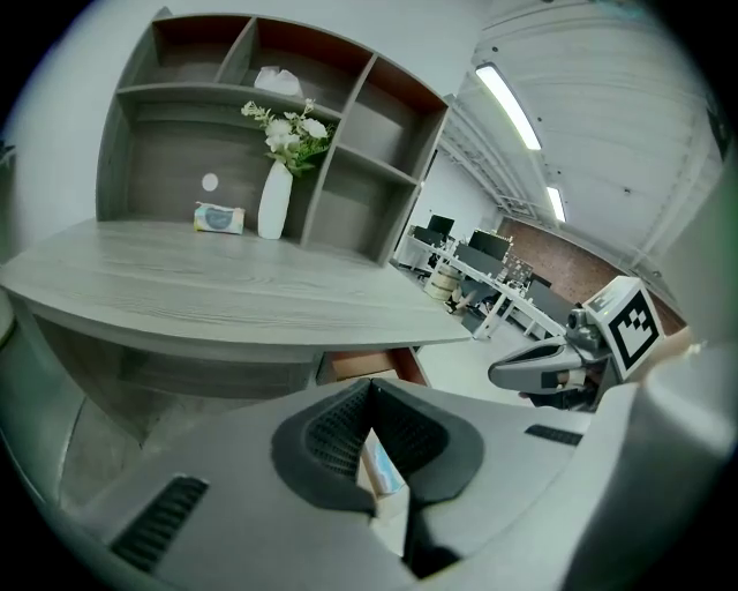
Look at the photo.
**What's the z-distance of the drawer seen at <367, 365> from the camera? Give it in cm.**
34

**From where this photo was taken, how far away is point <277, 252>? Give it in cm.**
35

**Find the distance between point <413, 426> and the drawer seen at <367, 365>. Give it in cm.**
29

**Check which of point <382, 259> and point <495, 195> is farther from the camera.**
point <495, 195>

